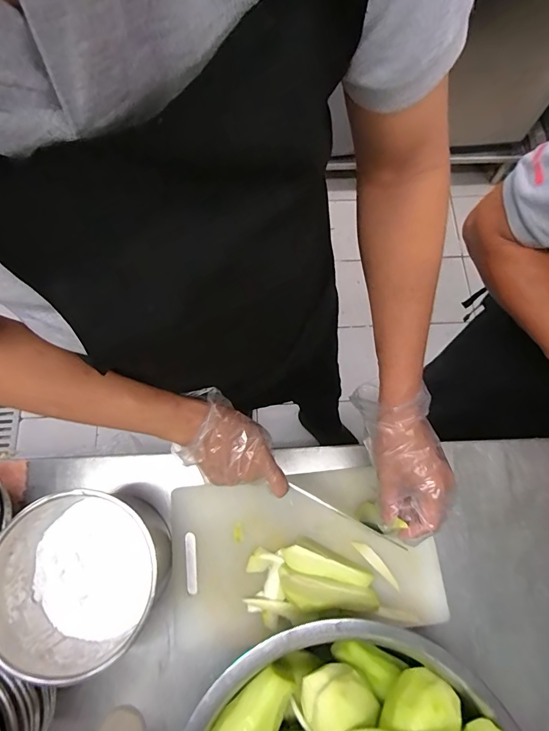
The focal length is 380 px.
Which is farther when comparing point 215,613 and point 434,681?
point 215,613

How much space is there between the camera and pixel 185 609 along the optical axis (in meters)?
0.526

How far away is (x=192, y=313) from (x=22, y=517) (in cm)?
36.9

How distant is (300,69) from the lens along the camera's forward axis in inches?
7.64

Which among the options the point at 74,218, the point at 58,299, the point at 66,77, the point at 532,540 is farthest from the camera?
the point at 532,540

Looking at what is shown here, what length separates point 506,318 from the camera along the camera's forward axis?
2.221 feet

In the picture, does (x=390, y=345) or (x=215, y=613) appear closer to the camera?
(x=390, y=345)

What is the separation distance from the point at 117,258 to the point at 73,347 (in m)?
0.159

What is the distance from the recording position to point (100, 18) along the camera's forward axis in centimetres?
14.3

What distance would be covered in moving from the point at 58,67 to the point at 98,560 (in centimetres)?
57.8

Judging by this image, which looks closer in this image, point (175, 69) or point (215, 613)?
point (175, 69)

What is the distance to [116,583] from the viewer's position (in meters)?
0.529

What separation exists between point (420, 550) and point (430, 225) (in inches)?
17.39

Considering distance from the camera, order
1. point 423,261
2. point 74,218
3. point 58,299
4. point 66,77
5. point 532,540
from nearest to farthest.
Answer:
point 66,77 < point 74,218 < point 58,299 < point 423,261 < point 532,540

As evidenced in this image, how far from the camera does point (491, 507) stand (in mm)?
576

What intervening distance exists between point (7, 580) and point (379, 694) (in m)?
0.464

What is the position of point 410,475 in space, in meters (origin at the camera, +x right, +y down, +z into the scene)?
(0.144, 0.117, 0.402)

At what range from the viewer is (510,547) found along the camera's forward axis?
1.831 ft

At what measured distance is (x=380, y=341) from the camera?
42.1 cm

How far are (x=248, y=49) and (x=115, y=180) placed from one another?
89mm

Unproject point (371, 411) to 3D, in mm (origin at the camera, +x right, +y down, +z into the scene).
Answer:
(113, 54, 442)

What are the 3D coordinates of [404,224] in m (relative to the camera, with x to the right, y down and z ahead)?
(0.124, -0.135, 0.363)

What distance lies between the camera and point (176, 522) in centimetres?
55.6
